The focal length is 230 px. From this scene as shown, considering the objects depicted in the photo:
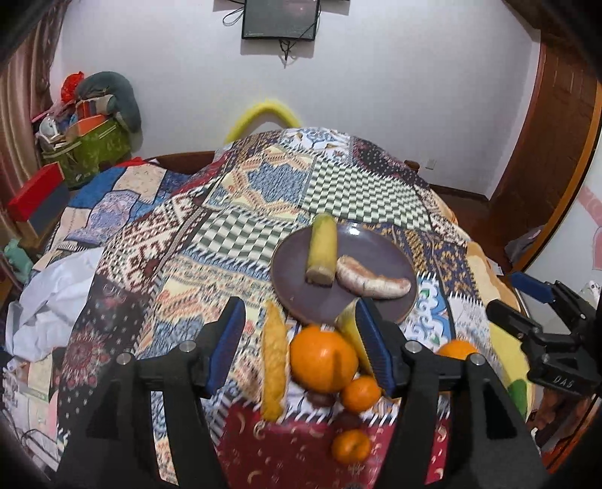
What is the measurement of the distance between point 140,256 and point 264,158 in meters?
0.327

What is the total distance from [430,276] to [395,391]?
29.4 centimetres

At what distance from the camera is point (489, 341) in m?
0.235

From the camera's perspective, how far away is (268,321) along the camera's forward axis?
7.47 inches

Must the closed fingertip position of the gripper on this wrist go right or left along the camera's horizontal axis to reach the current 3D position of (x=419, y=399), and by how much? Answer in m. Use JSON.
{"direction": "right", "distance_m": 0.035}

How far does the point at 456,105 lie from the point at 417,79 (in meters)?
0.395

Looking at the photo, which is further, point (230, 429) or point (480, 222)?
point (480, 222)

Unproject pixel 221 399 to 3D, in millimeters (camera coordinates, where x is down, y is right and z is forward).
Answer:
(137, -70, 159)

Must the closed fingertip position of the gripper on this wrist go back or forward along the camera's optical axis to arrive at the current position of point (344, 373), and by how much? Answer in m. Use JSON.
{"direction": "forward", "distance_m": 0.039}

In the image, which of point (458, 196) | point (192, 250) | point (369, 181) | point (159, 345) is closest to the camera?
point (159, 345)

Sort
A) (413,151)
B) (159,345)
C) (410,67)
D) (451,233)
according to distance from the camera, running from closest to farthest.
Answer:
(159,345), (451,233), (410,67), (413,151)

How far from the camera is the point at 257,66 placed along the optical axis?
1.011m

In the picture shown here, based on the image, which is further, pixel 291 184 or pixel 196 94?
pixel 196 94

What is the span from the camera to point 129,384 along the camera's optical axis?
0.155 ft

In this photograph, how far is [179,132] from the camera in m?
1.230

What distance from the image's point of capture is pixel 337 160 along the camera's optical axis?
1.776 ft

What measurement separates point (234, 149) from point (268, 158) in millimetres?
235

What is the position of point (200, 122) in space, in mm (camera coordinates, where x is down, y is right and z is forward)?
(-750, -634, 1211)

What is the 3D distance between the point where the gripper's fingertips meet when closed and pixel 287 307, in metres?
0.133

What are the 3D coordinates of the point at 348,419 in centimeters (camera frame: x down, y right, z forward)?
(15.5, 4.1, 15.6)

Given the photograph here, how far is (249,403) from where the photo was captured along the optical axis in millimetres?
168

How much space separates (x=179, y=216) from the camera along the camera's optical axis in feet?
1.106

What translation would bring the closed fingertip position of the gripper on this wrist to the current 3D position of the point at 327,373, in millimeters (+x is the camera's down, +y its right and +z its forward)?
(70, 21, 34)

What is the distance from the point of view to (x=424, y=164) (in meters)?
1.554

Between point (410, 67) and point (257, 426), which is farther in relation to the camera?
point (410, 67)

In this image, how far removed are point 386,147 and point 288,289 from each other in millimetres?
1513

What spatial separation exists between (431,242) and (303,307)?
0.257 metres
